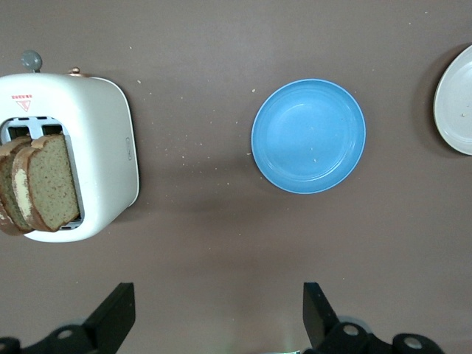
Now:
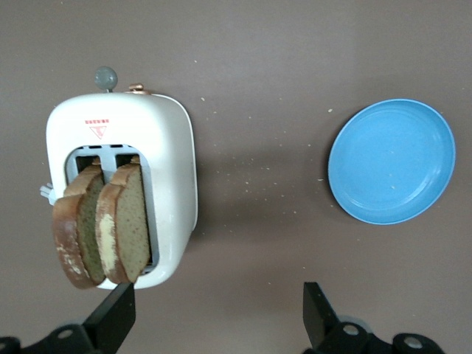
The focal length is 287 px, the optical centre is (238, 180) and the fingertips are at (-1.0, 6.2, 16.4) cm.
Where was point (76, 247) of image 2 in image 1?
out of view
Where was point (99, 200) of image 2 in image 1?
[15, 159]
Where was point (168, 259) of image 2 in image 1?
[95, 216]
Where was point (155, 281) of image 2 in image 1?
[84, 234]
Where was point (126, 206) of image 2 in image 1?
[43, 165]
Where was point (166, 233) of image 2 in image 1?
[90, 193]
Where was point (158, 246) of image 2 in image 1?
[83, 204]
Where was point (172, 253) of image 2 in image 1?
[99, 211]
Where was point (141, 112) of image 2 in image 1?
[61, 89]
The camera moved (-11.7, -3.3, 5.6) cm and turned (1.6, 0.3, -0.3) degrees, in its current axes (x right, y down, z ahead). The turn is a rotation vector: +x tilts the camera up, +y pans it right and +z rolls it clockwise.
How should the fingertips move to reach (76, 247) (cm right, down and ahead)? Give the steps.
Same point in image 1: out of view, so can't triangulate
Estimated depth ≈ 24.1 cm
Right of the camera ≈ -13.8 cm
Down from the camera ≈ 5.7 cm
Offset = (right, down, depth) − fingertips = (-13.8, 5.7, 24.1) − (-1.0, 6.2, 16.4) = (-12.8, -0.5, 7.7) cm
Between the fingers? no
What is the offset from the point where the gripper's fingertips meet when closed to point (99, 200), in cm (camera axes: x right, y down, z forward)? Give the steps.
Same point in image 1: (15, 159)
Lens distortion: small
Corrected for the turn = (15, 159) rotated by (-1.6, -0.3, 0.3) degrees = (13, 166)
Parallax in x = 13 − 99 = -86 px
Pixels from centre = 13 − 238 = -225 px
Depth = (focal length × move right − pixels from centre × move ahead) ÷ parallax = (287 × (-11.7) − (-225) × 5.6) ÷ (-86) = (-3357.9 − (-1260)) ÷ (-86) = -2097.9 ÷ (-86) = 24.4 cm
Right of the camera = (x − centre x) × depth ÷ focal length = (99 − 238) × 24.4 ÷ 287 = -11.8 cm
Down from the camera = (y − centre y) × depth ÷ focal length = (200 − 180) × 24.4 ÷ 287 = 1.7 cm
Offset = (right, down, depth) − fingertips = (-11.8, 1.7, 24.4) − (-1.0, 6.2, 16.4) = (-10.8, -4.5, 8.0) cm
Between the fingers? no
